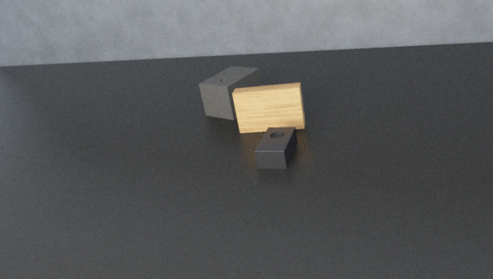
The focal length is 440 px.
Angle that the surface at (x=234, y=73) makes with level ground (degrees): 0
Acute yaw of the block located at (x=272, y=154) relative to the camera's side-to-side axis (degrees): 72
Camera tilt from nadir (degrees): 64
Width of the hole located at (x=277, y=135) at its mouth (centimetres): 2
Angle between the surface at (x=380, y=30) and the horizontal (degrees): 90
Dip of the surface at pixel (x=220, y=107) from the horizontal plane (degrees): 90
